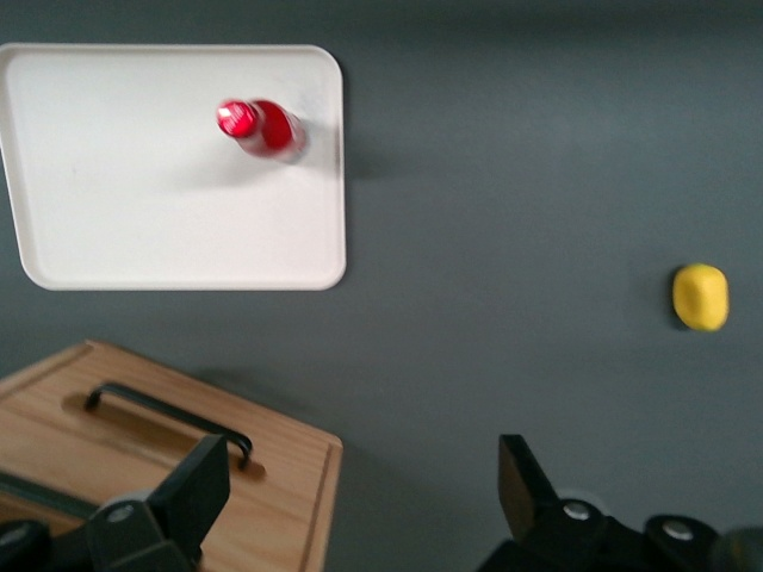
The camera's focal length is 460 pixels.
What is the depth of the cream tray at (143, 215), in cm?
51.1
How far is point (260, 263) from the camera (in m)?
0.544
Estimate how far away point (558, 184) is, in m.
0.532
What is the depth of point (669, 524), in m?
0.089
